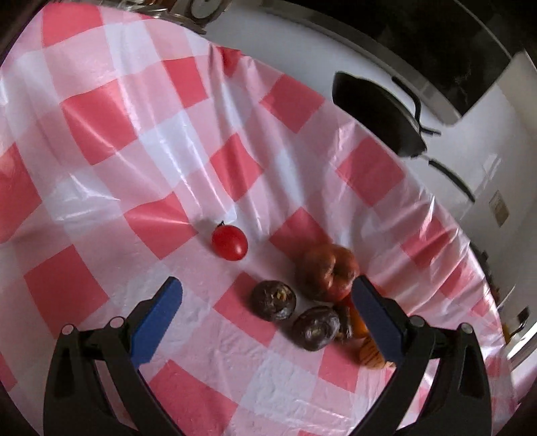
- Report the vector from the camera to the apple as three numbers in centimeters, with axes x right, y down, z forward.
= (5.9, 4.6, 18.6)
